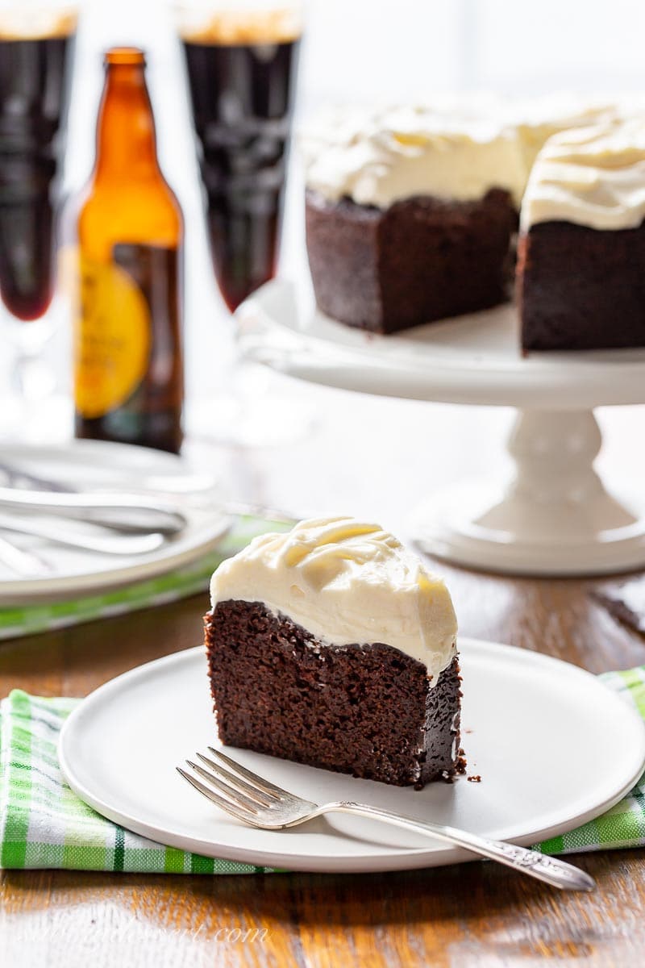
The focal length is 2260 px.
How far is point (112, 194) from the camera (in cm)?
120.6
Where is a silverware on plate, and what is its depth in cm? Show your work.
Pixel: (299, 810)
Edges: (177, 769), (595, 882)
Span in the image = sqrt((595 - 177)^2 + (882 - 769)^2) = 433 px
Physical span: about 15.6 cm
Distance = focal length * physical span / span in the image = 2260 * 15.6 / 433 = 81.4 cm
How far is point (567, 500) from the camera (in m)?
1.149
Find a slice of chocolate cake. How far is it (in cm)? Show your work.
Pixel: (336, 653)
Edges: (236, 557), (462, 769)
Span in the image = sqrt((462 - 236)^2 + (769 - 557)^2) = 310 px
Physical span: about 11.8 cm
Distance = focal length * physical span / span in the image = 2260 * 11.8 / 310 = 86.0 cm
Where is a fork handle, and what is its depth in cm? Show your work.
Pixel: (480, 847)
Edges: (326, 804), (595, 884)
Span in the image = sqrt((595 - 326)^2 + (884 - 804)^2) = 281 px
Physical span: about 9.6 cm
Distance = focal length * physical span / span in the image = 2260 * 9.6 / 281 = 77.2 cm
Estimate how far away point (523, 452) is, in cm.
115.1
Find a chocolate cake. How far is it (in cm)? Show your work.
Pixel: (422, 206)
Edges: (314, 285), (610, 107)
Span in the image = sqrt((610 - 314)^2 + (285 - 107)^2) = 345 px
Physical span: about 18.3 cm
Distance = focal length * physical span / span in the image = 2260 * 18.3 / 345 = 119.9 cm
